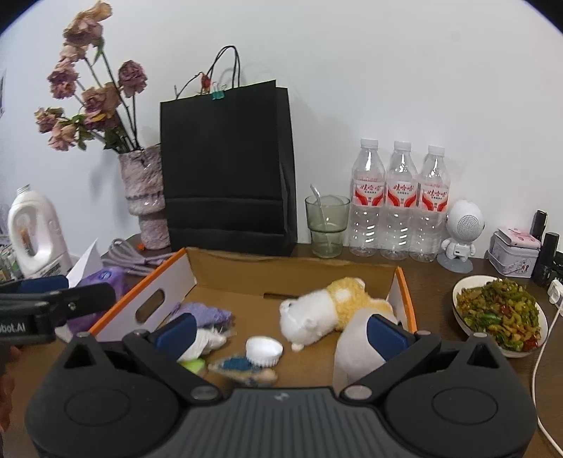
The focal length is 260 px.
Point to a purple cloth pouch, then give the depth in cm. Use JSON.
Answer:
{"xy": [207, 314], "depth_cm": 32.9}

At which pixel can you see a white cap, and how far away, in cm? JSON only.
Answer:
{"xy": [263, 348], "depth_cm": 27.8}

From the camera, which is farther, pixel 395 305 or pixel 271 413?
pixel 395 305

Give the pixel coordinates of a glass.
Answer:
(327, 226)

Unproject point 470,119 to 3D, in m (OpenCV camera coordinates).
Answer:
(0.363, -0.258, 0.361)

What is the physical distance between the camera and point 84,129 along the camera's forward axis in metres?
0.41

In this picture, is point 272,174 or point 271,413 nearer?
point 271,413

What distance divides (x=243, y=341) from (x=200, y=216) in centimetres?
27.4

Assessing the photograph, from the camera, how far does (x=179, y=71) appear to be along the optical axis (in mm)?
467

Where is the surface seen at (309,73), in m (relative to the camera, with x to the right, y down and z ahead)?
(0.049, -0.346, 0.416)

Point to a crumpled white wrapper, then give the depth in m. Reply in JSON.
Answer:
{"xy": [207, 342], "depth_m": 0.272}

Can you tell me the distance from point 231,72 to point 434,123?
0.42 metres

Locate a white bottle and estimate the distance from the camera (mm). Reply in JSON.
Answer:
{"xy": [355, 348], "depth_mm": 198}

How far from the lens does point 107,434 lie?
0.113 feet

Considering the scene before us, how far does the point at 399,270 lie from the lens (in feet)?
1.04

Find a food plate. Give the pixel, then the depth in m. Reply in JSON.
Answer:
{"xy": [499, 314], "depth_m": 0.250}

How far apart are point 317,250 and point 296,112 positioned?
0.28 m

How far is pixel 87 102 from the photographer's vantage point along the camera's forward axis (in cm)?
32.3

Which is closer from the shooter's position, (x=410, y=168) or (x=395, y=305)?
(x=395, y=305)

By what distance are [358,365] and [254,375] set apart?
0.11m

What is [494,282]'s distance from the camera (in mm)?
296

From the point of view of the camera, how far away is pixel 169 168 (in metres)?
0.46

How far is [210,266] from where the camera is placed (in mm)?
407
